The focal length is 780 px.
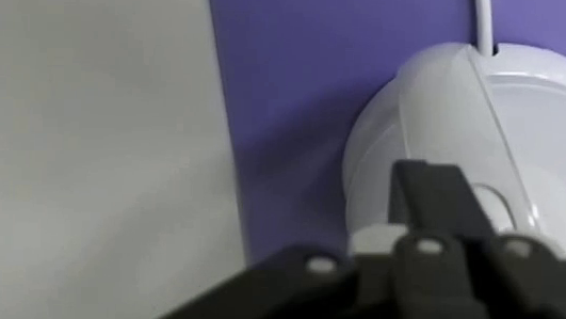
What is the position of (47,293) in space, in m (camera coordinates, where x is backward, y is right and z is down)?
(-0.461, -0.137, 0.078)

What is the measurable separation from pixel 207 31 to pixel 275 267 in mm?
253

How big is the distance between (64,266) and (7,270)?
33mm

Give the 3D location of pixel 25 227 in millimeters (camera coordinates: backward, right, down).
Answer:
(-433, -142, 37)

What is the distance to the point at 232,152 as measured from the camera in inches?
15.62

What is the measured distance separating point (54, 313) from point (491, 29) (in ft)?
0.981

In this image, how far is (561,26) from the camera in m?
0.345

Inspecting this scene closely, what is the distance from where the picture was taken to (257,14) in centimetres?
35.3

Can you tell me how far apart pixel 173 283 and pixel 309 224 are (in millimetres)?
91

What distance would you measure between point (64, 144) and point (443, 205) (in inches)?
11.50

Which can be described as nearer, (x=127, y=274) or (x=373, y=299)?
(x=373, y=299)

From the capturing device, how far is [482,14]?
0.338 meters

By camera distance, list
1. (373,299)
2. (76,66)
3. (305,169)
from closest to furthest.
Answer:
(373,299), (76,66), (305,169)

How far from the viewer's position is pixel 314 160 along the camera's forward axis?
395mm

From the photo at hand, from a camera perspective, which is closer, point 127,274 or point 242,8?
point 242,8

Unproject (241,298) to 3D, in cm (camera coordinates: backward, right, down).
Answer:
(-11.2, -0.6, 2.0)

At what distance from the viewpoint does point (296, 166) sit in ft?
1.308

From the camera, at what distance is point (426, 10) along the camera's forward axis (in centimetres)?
34.5

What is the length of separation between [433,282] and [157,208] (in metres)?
0.316

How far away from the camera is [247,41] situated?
361mm

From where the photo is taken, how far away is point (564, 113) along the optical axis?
0.309 m

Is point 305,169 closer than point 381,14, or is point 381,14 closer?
point 381,14

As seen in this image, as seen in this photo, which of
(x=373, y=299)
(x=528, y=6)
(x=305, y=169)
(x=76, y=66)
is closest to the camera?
(x=373, y=299)
